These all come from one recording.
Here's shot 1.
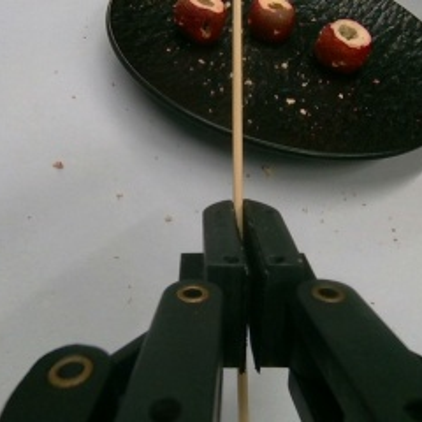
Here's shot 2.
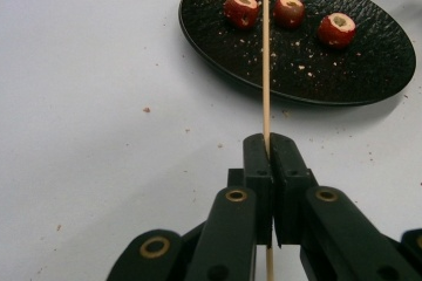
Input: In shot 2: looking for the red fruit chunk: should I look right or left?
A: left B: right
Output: B
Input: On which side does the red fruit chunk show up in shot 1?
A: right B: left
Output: A
